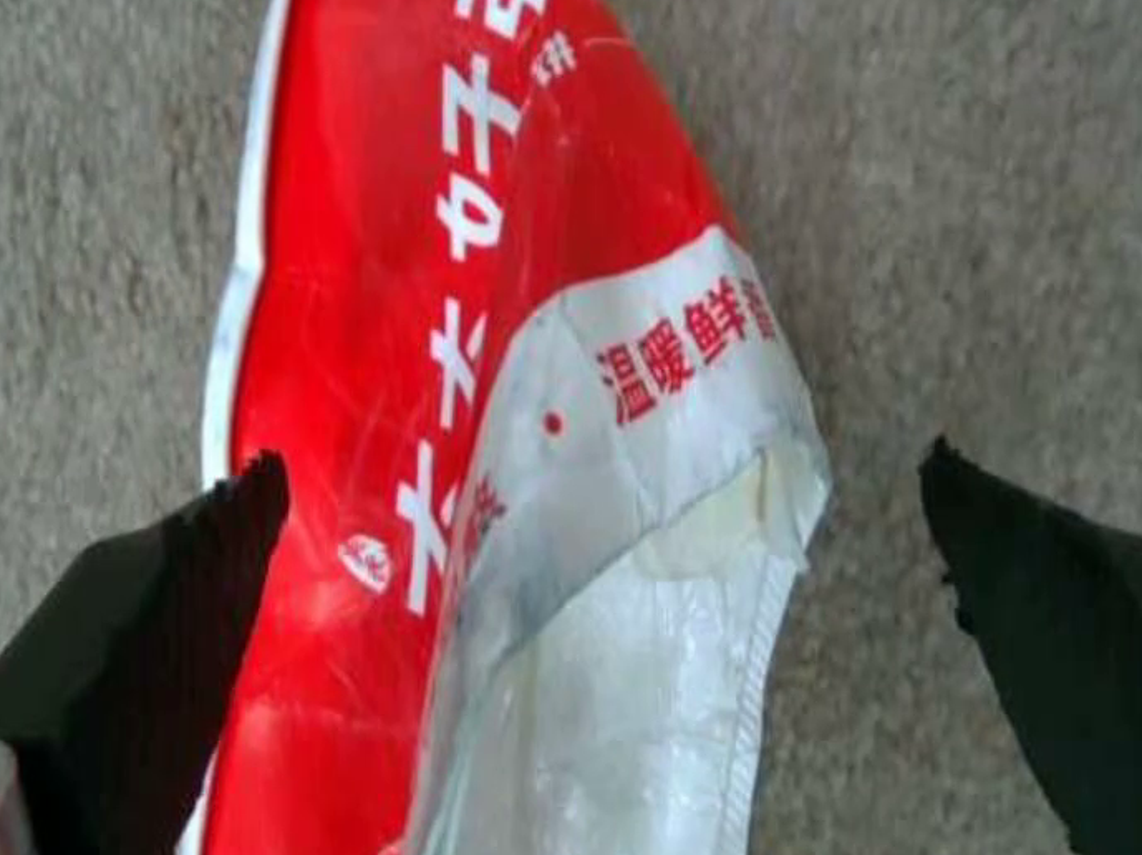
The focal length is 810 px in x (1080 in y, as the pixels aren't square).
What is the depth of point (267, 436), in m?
0.140
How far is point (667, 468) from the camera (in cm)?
9.2
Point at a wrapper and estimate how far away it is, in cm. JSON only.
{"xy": [489, 557], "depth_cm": 7.9}
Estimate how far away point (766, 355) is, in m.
0.097
